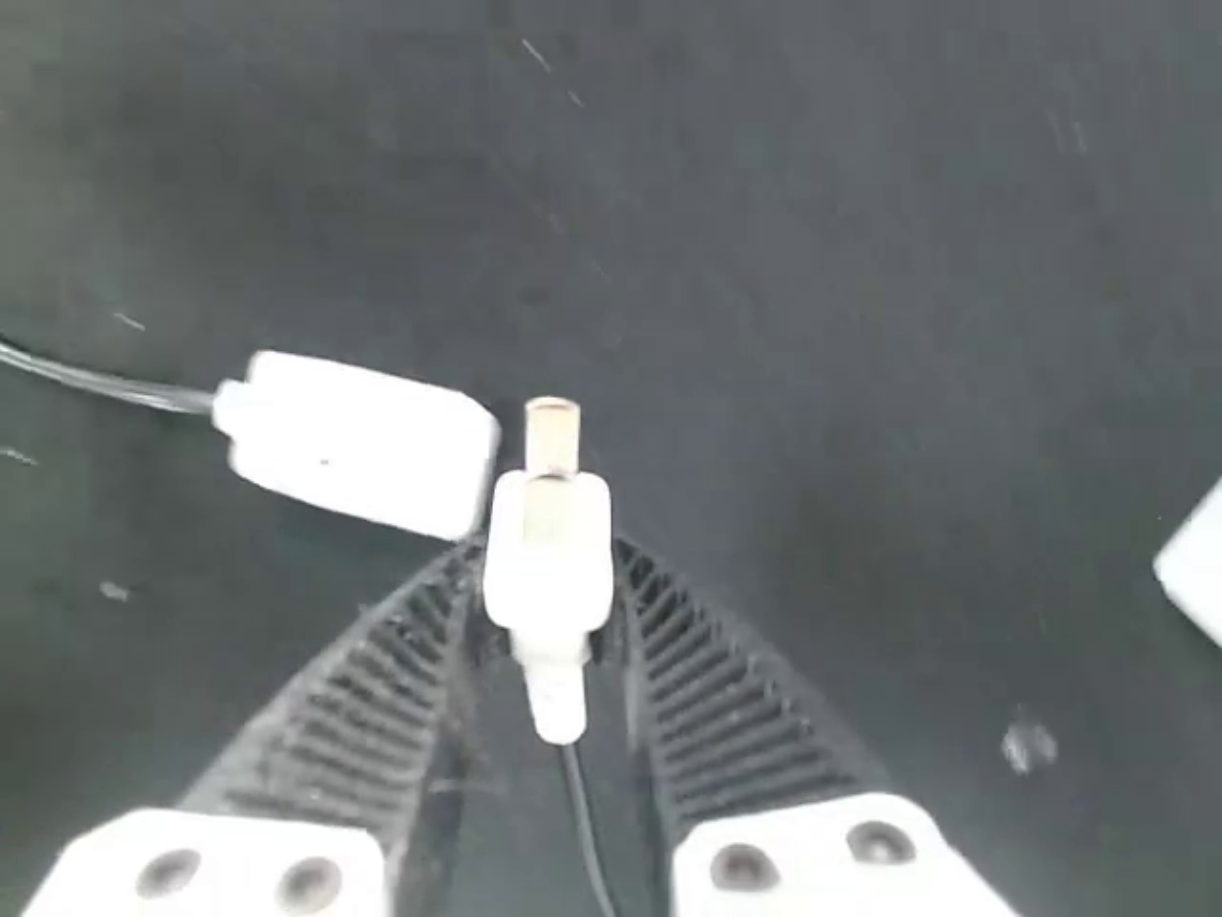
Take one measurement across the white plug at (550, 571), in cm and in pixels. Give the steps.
True size: about 1.7 cm
Opposite edges: (485, 571), (611, 571)
Size in pixels = 611 - 485 = 126 px
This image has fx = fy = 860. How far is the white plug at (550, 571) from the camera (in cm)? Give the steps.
Depth = focal length * true size / size in pixels = 860 * 1.7 / 126 = 11.6 cm
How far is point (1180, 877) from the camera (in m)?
0.206
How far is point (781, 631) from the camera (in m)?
0.204
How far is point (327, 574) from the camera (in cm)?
20.1
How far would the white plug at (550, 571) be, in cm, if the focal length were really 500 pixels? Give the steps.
Depth = focal length * true size / size in pixels = 500 * 1.7 / 126 = 6.7 cm
